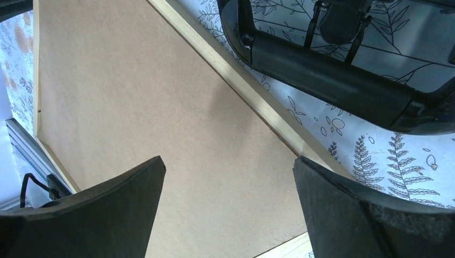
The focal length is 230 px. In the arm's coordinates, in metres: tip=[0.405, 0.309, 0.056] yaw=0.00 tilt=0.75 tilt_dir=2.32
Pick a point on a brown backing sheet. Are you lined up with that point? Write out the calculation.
Brown backing sheet: at (138, 103)
Spot straight below the gripper: (254, 142)
Gap right in the picture: about -0.134 m
Gap up in the picture: about 0.014 m
Picture right, in the arm's axes = (cos(yaw), sin(yaw)) = (cos(0.00), sin(0.00)) = (1.000, 0.000)
Picture up, in the arm's axes = (-sin(yaw), cos(yaw)) = (0.000, 1.000)
Move = gap right * picture right + gap up * picture up = -0.134 * (1.000, 0.000) + 0.014 * (0.000, 1.000) = (-0.134, 0.014) m
Target = tip + move = (0.405, 0.309) + (-0.134, 0.014) = (0.271, 0.323) m
Length of the move = sqrt((-0.134)^2 + 0.014^2) = 0.135 m
Lined up (within 0.02 m)? 0.135 >= 0.02, so no
